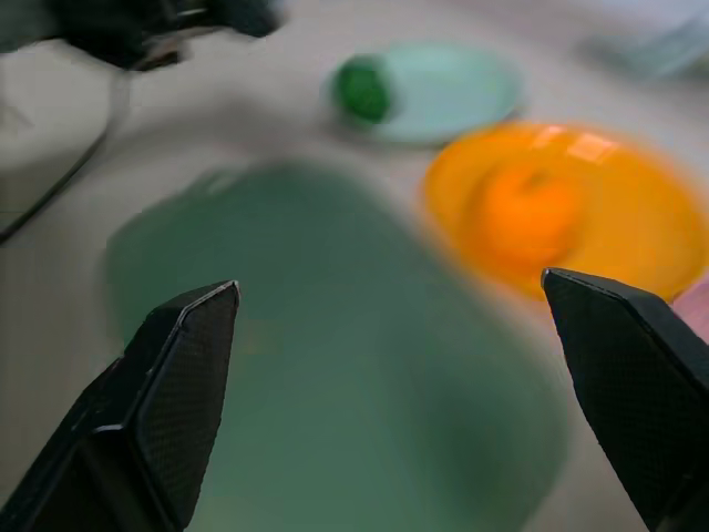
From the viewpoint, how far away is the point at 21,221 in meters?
0.347

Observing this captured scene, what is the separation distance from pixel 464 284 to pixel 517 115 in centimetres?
22.4

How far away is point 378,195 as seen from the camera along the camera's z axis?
35.5 centimetres

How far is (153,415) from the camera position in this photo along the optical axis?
60 millimetres

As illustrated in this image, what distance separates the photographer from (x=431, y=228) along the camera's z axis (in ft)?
1.073

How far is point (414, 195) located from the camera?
13.92 inches

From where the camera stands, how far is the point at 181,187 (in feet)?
1.197

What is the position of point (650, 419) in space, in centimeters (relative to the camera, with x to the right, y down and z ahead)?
(4.6, 2.3, 6.5)

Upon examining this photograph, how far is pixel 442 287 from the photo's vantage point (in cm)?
29.1

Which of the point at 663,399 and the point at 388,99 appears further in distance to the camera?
the point at 388,99

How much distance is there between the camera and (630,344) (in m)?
0.070

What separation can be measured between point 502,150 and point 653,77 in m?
0.242

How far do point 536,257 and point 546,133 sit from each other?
0.132 meters

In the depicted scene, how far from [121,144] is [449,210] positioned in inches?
12.19

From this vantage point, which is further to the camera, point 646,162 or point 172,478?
point 646,162

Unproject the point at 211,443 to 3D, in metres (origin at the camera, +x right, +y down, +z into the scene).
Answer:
(-0.026, 0.033, 0.081)

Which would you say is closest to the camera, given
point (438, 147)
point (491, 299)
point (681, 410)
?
point (681, 410)

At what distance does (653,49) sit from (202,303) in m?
0.626

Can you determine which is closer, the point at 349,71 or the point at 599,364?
the point at 599,364

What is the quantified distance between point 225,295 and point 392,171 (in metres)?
0.303

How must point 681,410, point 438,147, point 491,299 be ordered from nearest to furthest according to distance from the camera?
point 681,410 < point 491,299 < point 438,147

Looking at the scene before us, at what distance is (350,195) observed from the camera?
35.6 centimetres

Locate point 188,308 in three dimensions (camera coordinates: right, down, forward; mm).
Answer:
(-28, 8, 76)
